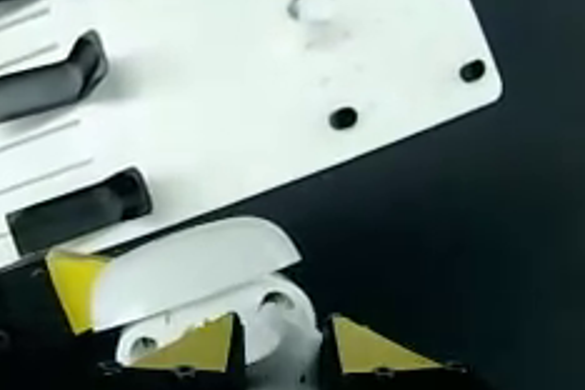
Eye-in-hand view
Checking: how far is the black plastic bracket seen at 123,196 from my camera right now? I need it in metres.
0.209
